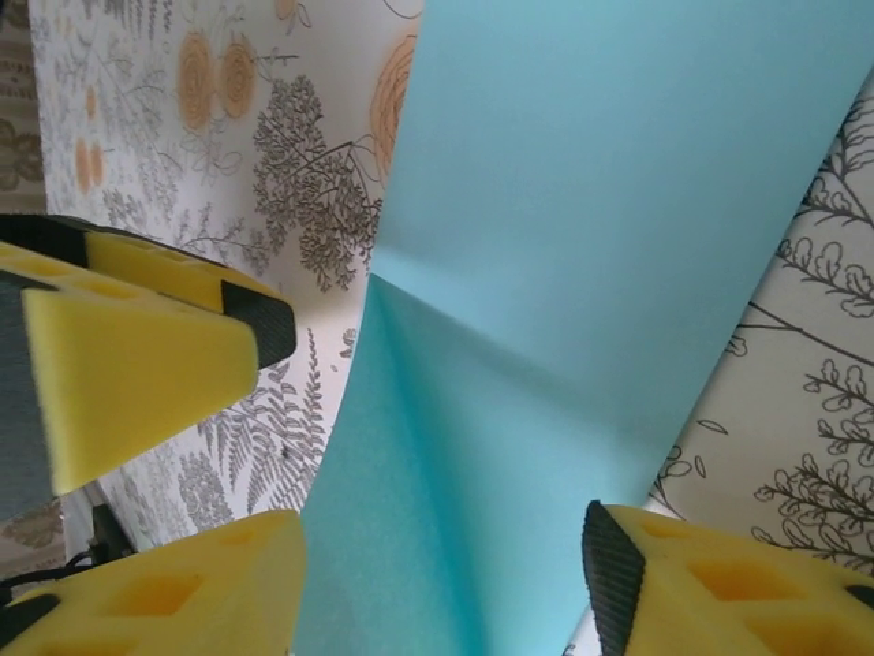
My fingers need to get to the blue paper located at (608, 157). Left or right, up or down, forward or back, by how much each? (in millimetres) A rough figure will do.
Answer:
Right: 30 mm, up: 58 mm and forward: 34 mm
